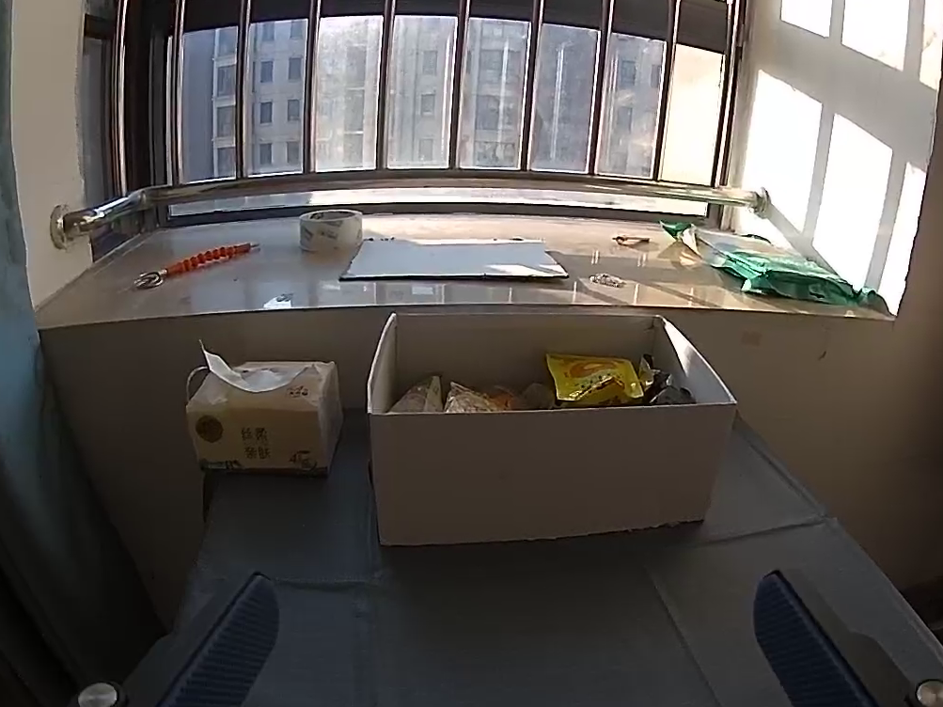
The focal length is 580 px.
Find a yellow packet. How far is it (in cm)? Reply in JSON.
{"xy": [580, 379], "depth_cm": 54.4}
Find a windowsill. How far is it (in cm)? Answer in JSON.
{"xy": [659, 273], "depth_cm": 78.9}
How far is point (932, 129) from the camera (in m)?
0.599
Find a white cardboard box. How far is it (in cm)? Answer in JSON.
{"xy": [492, 477], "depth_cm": 42.2}
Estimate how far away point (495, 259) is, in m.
0.758
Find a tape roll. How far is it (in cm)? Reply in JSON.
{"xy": [330, 230], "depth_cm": 78.6}
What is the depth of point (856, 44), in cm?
70.3
